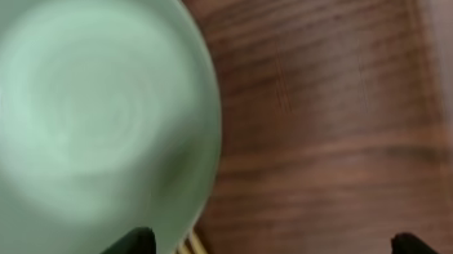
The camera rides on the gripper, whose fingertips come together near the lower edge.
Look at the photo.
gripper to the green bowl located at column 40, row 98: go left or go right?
left
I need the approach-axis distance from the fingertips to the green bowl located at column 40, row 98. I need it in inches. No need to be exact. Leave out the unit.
3
